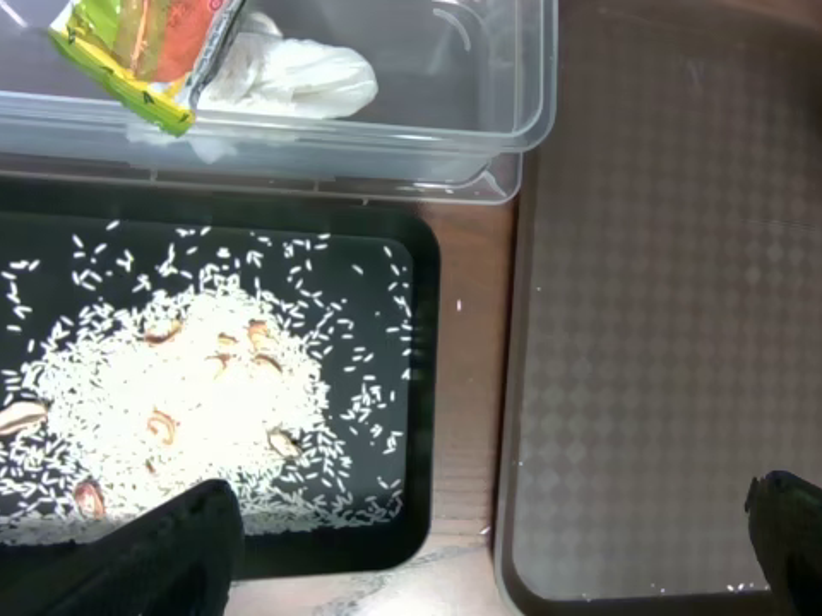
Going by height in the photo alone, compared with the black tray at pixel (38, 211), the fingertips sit lower.
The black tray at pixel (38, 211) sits 0.310 m from the gripper's fingertips.
